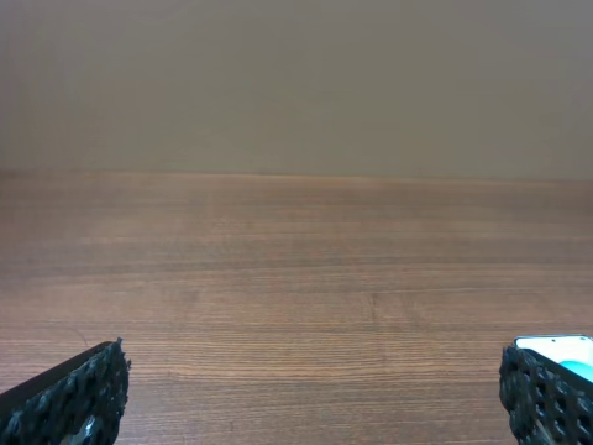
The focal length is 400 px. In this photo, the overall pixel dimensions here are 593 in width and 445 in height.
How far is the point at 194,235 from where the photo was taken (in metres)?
0.466

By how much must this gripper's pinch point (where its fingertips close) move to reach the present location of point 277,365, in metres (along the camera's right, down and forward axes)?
(-0.019, 0.074, 0.208)

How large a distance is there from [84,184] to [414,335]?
49.1 cm

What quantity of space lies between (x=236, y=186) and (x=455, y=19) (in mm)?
374

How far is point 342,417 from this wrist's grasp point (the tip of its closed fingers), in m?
0.197

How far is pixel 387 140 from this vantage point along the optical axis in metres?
0.603

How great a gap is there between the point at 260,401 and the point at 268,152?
16.18 inches

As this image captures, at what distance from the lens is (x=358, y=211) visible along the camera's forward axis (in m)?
0.522

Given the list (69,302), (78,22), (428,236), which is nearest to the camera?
(69,302)

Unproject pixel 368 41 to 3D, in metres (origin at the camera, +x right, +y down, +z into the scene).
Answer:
(0.098, -0.244, 0.534)

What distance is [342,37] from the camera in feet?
1.750

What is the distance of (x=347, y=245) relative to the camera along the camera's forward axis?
45.1 cm

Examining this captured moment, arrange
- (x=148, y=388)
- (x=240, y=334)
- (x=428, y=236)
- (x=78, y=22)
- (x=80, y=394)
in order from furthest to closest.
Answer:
(x=78, y=22) → (x=428, y=236) → (x=240, y=334) → (x=148, y=388) → (x=80, y=394)

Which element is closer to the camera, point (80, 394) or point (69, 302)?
point (80, 394)

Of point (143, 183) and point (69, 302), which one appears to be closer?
point (69, 302)

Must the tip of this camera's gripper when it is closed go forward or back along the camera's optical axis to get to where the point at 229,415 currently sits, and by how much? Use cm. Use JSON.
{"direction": "forward", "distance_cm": 17.2}

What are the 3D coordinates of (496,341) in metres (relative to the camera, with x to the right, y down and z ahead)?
(0.166, 0.099, 0.322)

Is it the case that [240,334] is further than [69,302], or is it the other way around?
[69,302]

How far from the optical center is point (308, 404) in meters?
0.273

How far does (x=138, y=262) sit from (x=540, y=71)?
0.584 meters

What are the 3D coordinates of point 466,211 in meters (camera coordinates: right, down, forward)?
(0.229, -0.014, 0.525)

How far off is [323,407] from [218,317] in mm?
124

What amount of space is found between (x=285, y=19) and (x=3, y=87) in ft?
1.314

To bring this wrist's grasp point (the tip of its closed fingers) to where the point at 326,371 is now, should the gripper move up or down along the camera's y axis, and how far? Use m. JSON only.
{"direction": "down", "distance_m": 0.077}

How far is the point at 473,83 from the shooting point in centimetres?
55.9

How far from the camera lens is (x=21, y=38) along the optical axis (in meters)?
0.542

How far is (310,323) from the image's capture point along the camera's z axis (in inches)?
13.43
